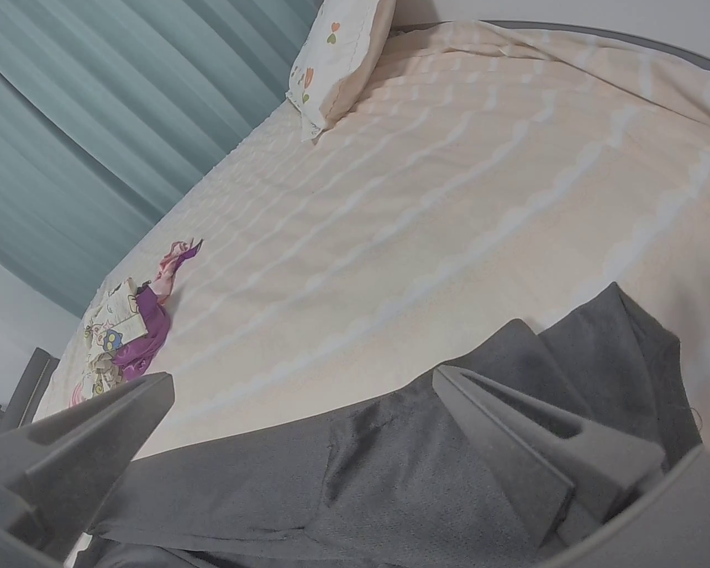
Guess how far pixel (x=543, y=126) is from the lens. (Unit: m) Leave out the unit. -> 0.227
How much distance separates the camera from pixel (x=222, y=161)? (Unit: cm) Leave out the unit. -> 104.2
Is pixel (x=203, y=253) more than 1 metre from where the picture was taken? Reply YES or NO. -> NO
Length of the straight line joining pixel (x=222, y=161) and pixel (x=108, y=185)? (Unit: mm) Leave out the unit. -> 943
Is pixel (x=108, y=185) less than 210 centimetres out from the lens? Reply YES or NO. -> YES
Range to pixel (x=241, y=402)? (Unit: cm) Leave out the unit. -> 26.4
